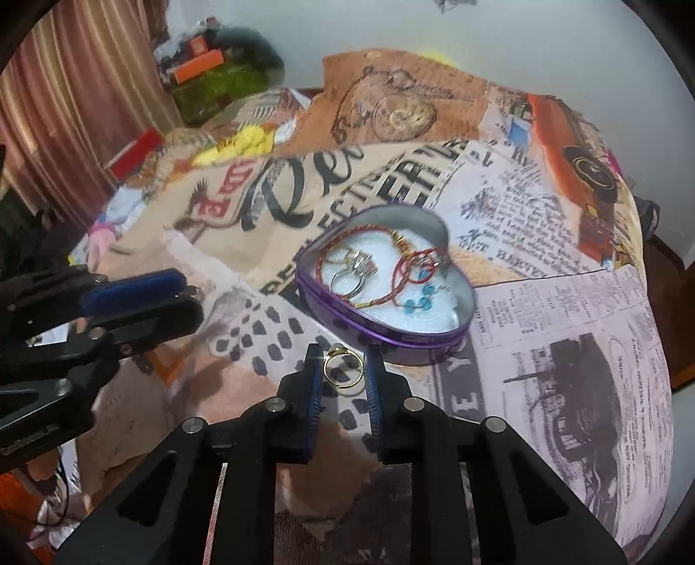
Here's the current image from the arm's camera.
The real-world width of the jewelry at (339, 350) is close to 2 cm.
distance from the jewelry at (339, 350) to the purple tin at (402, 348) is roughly 4 cm
